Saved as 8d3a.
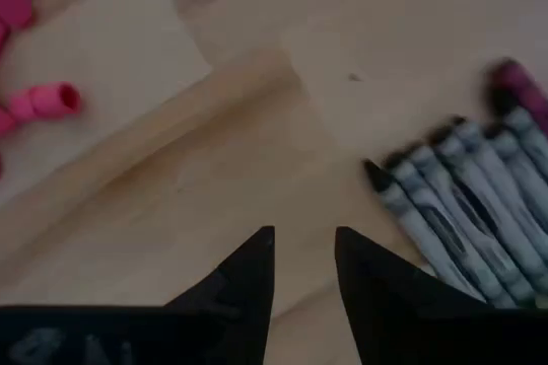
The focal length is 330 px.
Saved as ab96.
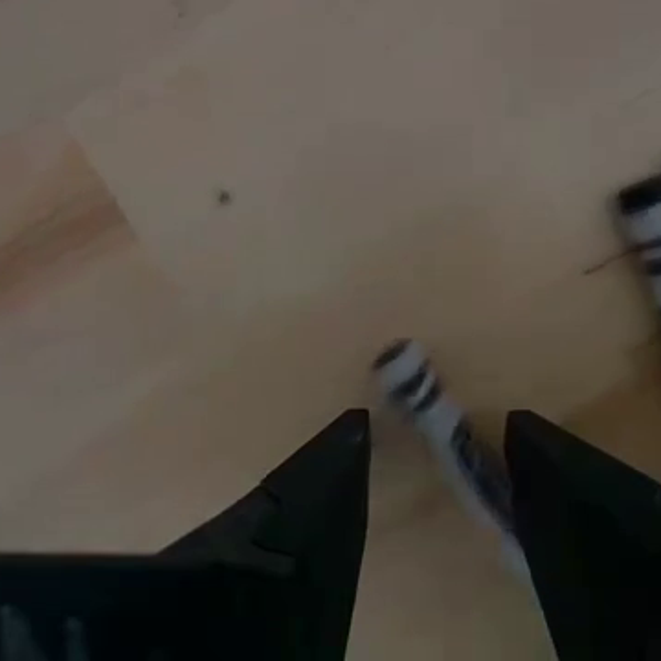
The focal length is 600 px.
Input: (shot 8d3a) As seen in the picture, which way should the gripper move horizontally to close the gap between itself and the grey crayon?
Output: Right
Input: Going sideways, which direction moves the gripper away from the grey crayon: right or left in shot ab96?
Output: Left
